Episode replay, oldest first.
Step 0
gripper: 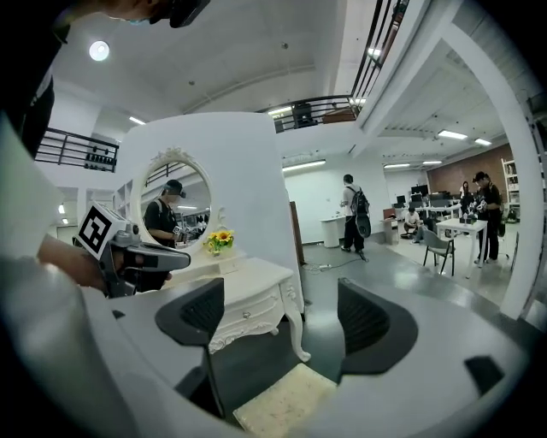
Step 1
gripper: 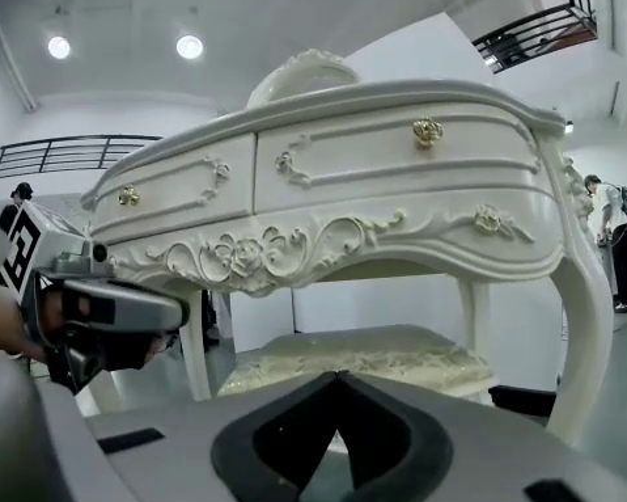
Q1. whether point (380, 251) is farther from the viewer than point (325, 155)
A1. no

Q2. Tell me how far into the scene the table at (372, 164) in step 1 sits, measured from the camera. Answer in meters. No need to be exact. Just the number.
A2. 0.2

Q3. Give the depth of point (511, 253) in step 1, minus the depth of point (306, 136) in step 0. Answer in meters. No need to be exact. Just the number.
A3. -2.4

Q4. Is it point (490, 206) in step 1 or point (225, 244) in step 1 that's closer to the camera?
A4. point (490, 206) in step 1

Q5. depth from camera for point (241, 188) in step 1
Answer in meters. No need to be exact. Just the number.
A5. 0.2

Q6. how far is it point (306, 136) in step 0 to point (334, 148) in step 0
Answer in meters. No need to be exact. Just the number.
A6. 1.1

